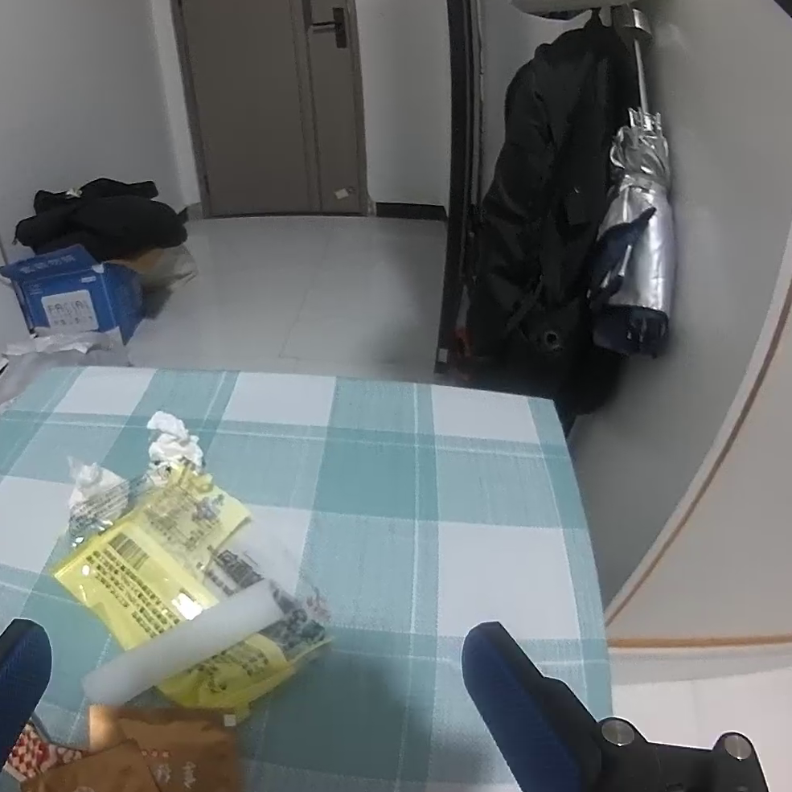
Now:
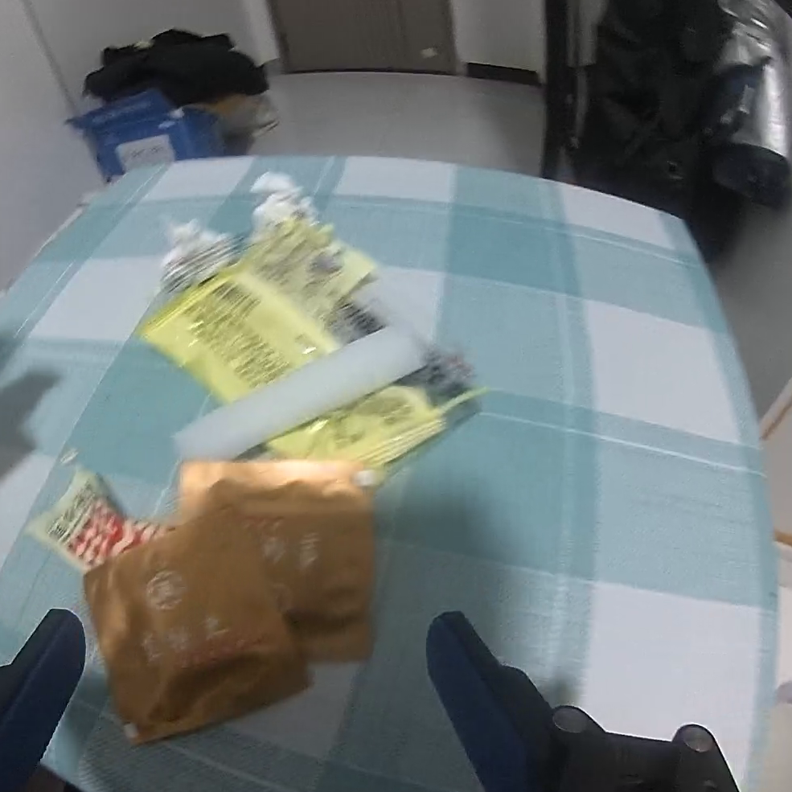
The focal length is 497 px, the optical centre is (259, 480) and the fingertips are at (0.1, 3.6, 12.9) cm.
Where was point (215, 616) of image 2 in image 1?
out of view
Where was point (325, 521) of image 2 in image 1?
[201, 752]
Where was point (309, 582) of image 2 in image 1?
out of view
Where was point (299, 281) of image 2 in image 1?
[183, 531]
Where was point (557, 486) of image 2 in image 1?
[396, 709]
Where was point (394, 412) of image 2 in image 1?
[255, 662]
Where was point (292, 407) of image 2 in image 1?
[173, 659]
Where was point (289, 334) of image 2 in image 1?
[173, 587]
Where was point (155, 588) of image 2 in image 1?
out of view
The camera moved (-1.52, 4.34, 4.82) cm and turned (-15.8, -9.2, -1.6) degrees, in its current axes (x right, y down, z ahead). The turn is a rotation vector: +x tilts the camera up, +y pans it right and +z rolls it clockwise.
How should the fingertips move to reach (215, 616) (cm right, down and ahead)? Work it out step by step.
Match in image 1: out of view, so can't triangulate
Depth by eye: about 14.4 cm
Right of the camera: about -1.3 cm
Down from the camera: about 4.1 cm
Offset = (right, down, depth) - fingertips = (-1.3, 4.1, 14.4) - (0.1, 3.6, 12.9) = (-1.4, 0.5, 1.5) cm
Between the fingers? maybe
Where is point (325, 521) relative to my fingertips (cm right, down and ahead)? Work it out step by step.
Match in image 1: (201, 752)
Lens distortion: too large to triangulate
Depth by eye: about 15.1 cm
Right of the camera = (x - centre x) * depth / focal length = (325 - 259) * 15.1 / 497 = 2.0 cm
Down from the camera = (y - centre y) * depth / focal length = (521 - 480) * 15.1 / 497 = 1.2 cm
Offset = (right, down, depth) - fingertips = (2.0, 1.2, 15.1) - (0.1, 3.6, 12.9) = (1.9, -2.4, 2.2) cm
Between the fingers? no
